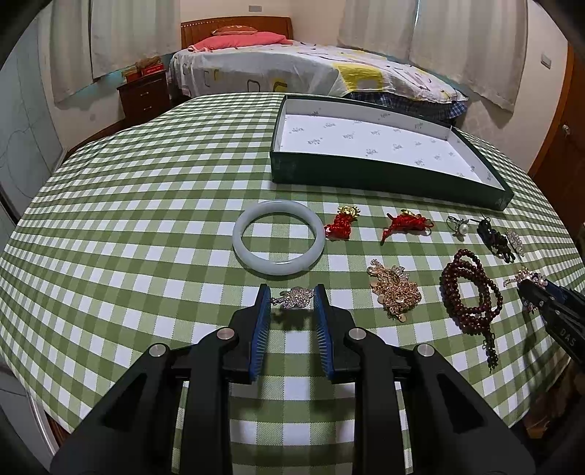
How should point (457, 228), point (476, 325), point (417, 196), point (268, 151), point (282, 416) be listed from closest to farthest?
point (282, 416), point (476, 325), point (457, 228), point (417, 196), point (268, 151)

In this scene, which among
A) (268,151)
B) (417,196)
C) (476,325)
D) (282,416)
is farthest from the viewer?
(268,151)

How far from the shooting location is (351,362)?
0.215ft

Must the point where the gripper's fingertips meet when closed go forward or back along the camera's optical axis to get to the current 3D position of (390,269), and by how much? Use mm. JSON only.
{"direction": "forward", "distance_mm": 28}

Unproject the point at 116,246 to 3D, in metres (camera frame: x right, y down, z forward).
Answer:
(-0.161, 0.009, 0.159)

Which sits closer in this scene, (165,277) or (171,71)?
(165,277)

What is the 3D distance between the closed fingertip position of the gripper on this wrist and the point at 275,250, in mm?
45

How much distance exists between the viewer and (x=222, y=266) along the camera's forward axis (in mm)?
155

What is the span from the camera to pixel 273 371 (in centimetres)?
11.1

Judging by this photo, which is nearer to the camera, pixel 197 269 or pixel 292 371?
pixel 292 371

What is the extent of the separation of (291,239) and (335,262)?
0.038 metres

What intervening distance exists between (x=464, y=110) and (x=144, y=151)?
177.6cm

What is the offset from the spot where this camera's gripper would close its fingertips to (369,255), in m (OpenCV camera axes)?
(0.060, -0.020, 0.037)

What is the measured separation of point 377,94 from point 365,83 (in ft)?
0.251

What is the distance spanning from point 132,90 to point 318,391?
2.250 m

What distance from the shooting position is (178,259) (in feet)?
0.511

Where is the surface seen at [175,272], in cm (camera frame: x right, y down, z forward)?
(-8.6, 2.7, 14.8)

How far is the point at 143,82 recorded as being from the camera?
1276mm

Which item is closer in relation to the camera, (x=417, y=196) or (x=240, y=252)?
(x=240, y=252)

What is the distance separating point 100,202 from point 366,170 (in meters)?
0.301

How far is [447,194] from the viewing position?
211 millimetres

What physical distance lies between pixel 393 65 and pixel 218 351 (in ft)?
4.957

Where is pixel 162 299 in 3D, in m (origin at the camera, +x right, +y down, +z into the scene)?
(-0.090, 0.044, 0.134)

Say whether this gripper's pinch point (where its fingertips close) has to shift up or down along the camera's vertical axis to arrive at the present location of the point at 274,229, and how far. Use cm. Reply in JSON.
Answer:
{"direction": "up", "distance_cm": 4.0}

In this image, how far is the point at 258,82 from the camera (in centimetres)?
72.0

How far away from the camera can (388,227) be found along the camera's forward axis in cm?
18.7

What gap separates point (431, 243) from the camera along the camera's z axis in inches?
6.97
